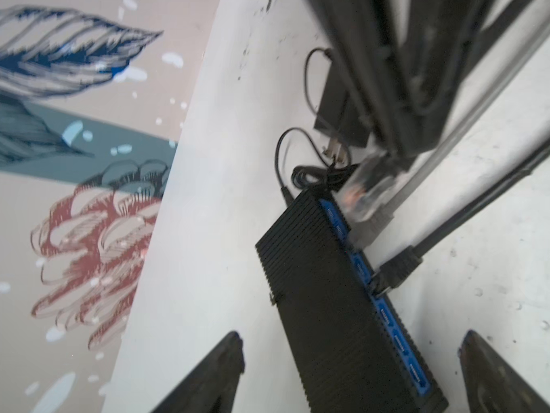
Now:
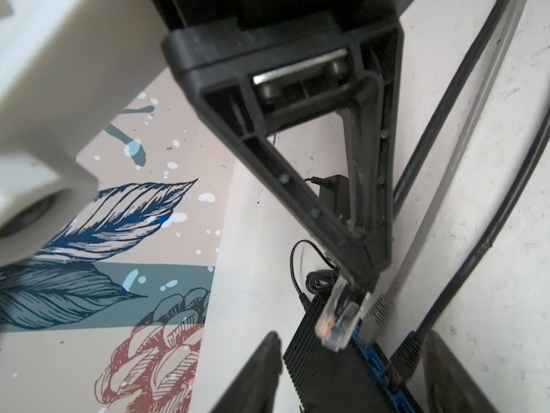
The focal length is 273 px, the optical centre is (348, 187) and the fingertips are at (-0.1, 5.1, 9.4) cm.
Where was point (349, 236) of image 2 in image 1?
[412, 96]
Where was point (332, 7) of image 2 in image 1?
out of view
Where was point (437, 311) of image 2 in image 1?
[446, 230]
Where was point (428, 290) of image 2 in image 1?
[435, 210]
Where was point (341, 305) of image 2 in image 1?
[374, 178]
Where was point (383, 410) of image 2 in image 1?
[363, 311]
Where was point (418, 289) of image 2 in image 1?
[422, 207]
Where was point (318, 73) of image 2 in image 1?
out of view
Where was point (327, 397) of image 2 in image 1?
[302, 290]
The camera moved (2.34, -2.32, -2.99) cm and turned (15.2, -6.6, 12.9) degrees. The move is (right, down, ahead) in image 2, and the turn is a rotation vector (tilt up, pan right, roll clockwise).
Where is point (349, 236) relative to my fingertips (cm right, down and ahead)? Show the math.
Match in image 1: (412, 96)
Lens distortion: small
Corrected for the turn = (412, 96) rotated by (-15.2, 6.6, -12.9) degrees = (428, 155)
Shift in y = 155 - 236 = -81 px
Pixels from centre = 155 - 187 = -32 px
Depth = (focal length * move down - pixels from centre * move ahead) / shift = (273 * (-2.32) - (-32) * (-2.99)) / (-81) = (-633.36 - 95.68) / (-81) = -729.04 / (-81) = 9.0 cm
Right of the camera = (x - centre x) * depth / focal length = (349 - 348) * 9.0 / 273 = 0.0 cm
Down from the camera = (y - centre y) * depth / focal length = (236 - 187) * 9.0 / 273 = 1.6 cm
Offset = (right, down, depth) - fingertips = (0.0, 1.6, 9.0) - (-0.1, 5.1, 9.4) = (0.1, -3.5, -0.4) cm
Would the fingertips close on that exact spot? no
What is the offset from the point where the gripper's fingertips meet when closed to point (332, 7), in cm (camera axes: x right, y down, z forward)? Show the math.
Match in image 1: out of view, so can't triangulate
Estimated depth ≈ 7.5 cm
Right of the camera ≈ -0.4 cm
Down from the camera ≈ -4.6 cm
Offset = (right, down, depth) - fingertips = (-0.4, -4.6, 7.5) - (-0.1, 5.1, 9.4) = (-0.3, -9.7, -1.9) cm
Would the fingertips close on that exact spot? no
